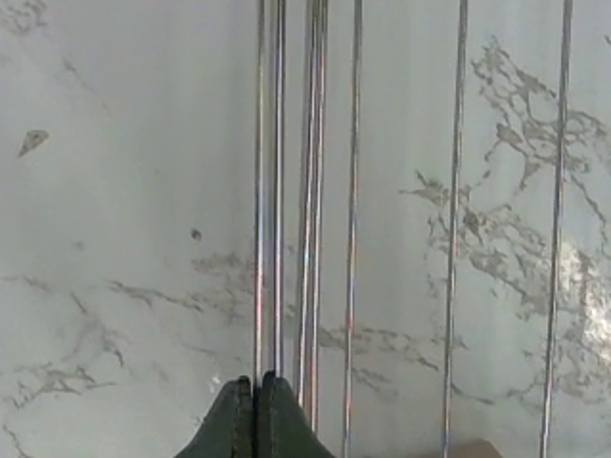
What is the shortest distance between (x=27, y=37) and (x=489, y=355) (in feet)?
0.606

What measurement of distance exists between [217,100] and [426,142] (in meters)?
0.069

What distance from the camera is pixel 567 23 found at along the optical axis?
0.824ft

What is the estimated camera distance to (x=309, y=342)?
24.9 centimetres

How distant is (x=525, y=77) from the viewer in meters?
0.251

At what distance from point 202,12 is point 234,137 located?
41mm

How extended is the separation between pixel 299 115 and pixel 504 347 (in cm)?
10.2

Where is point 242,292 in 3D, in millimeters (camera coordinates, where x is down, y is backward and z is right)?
(21, -249, -21)

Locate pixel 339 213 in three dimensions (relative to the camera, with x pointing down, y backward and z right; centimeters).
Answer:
(-0.5, -25.0, 1.1)

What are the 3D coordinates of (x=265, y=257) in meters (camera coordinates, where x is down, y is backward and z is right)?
(0.010, -0.249, -0.014)

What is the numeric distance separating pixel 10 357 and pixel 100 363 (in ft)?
0.102

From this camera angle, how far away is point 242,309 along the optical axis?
249mm

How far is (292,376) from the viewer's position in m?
0.250

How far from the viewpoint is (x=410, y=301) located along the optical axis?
0.820 feet

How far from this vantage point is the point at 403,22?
0.820ft

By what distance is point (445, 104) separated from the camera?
25.0 centimetres

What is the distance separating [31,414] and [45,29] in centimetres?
12.8

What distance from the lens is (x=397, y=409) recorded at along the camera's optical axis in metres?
0.250
